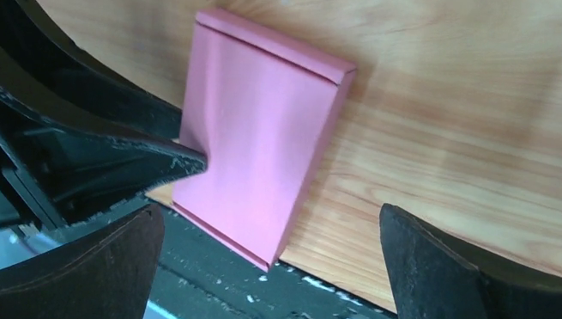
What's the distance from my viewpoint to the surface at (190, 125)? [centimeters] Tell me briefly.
21.1 cm or so.
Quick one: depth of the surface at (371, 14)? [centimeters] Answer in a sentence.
Its depth is about 16.8 cm.
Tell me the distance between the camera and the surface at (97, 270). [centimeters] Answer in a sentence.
I'd say 9.4 cm.
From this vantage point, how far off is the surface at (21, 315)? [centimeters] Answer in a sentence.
It's about 6.5 cm away.
